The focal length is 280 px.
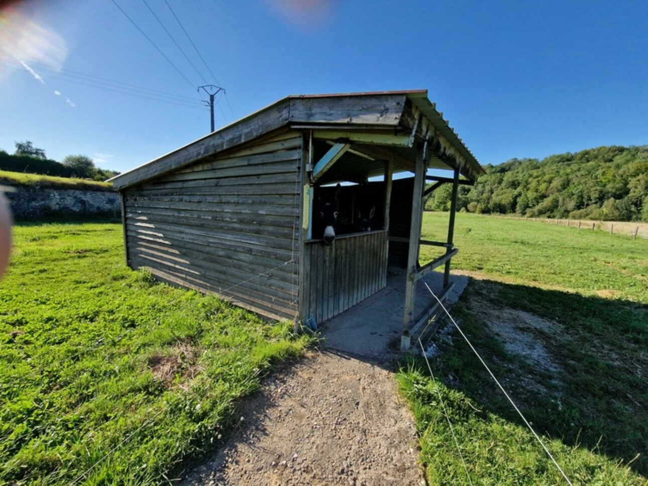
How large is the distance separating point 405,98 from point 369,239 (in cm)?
294

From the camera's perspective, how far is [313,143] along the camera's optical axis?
12.1 feet

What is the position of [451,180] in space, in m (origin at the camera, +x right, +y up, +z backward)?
(2.55, 1.25, -5.67)

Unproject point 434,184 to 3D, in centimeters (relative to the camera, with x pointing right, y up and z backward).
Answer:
(244, 129, -625)

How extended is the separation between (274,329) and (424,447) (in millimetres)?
2270

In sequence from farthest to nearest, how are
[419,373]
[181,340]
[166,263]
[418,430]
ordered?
1. [166,263]
2. [181,340]
3. [419,373]
4. [418,430]

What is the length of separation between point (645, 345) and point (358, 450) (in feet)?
15.8

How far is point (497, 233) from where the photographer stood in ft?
63.9

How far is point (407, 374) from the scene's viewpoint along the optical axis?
3113mm

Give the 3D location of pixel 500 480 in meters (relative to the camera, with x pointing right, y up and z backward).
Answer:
(1.29, -1.73, -2.07)

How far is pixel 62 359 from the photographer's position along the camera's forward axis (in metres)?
3.22

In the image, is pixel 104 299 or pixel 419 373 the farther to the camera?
pixel 104 299

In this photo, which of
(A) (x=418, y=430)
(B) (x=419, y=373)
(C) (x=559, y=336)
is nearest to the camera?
(A) (x=418, y=430)

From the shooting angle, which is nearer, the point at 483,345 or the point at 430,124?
the point at 430,124

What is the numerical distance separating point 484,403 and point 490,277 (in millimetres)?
5535

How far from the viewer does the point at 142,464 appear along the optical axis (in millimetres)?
2035

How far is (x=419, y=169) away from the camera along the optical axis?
3.46 metres

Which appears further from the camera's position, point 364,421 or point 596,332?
point 596,332

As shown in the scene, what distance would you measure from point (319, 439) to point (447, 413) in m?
1.22

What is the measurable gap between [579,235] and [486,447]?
78.7 feet

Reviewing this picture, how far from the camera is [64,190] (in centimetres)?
1617

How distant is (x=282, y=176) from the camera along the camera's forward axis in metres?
3.93

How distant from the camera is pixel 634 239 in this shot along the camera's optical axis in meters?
18.0
